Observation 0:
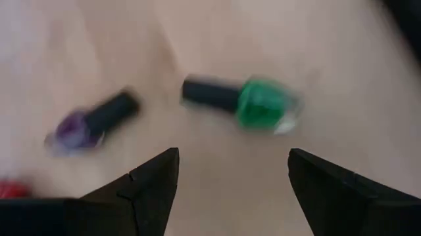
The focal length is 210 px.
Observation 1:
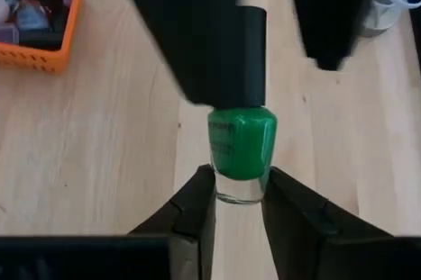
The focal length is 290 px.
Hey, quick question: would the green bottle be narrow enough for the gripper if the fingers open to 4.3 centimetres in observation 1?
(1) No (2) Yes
2
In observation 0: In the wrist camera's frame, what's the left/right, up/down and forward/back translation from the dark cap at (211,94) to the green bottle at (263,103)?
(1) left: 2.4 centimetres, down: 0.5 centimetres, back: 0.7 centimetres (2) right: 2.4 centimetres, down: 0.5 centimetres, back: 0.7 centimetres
2
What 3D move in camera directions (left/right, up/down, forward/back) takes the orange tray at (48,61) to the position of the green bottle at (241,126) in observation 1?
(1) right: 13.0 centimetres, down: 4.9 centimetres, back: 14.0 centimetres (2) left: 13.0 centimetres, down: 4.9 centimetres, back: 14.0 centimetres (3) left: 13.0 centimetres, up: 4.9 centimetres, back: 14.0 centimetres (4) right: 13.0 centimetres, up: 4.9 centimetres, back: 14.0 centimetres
1
